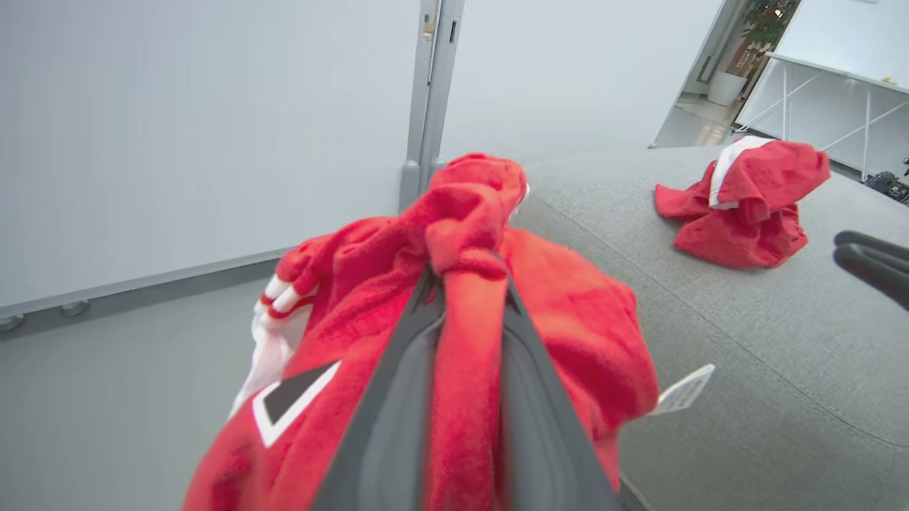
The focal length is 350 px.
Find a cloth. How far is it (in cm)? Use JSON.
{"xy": [736, 208], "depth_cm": 33.4}
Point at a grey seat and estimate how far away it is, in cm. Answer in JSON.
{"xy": [787, 441], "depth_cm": 27.4}
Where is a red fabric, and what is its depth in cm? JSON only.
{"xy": [364, 263], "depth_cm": 9.5}
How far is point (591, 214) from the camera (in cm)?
43.8
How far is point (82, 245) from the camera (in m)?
0.47
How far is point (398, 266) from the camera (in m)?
0.09
